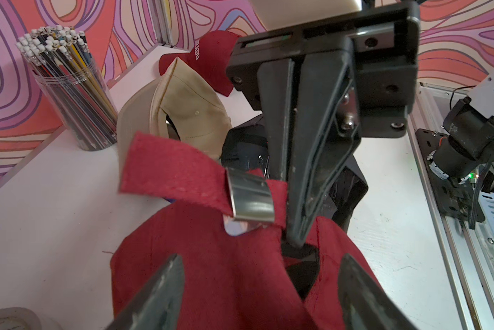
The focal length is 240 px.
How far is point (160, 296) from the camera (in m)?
0.075
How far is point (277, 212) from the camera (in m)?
0.092
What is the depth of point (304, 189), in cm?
10.0
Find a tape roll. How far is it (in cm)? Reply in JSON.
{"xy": [12, 327], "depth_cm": 25.7}
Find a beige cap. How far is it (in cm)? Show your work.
Pixel: (177, 95)
Edge pixels: (118, 117), (223, 106)
Size in the image = √((223 - 118)² + (117 - 106)²) = 106 px
Physical size ≈ 19.5 cm
Distance from the camera = focal length × physical size / size in the image = 240 × 19.5 / 106 = 44.2 cm
